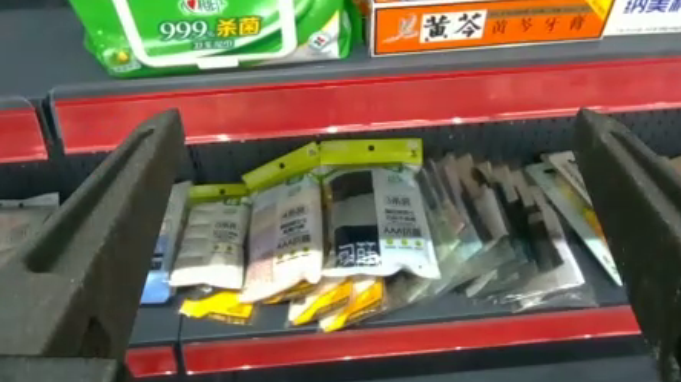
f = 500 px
<question>Looking at the white pack seen at 209,264, how wide is it? [cm]</question>
<answer>Approximately 8.9 cm</answer>
<question>Depth reading at the white pack seen at 209,264? [cm]</question>
<answer>Approximately 68.9 cm</answer>
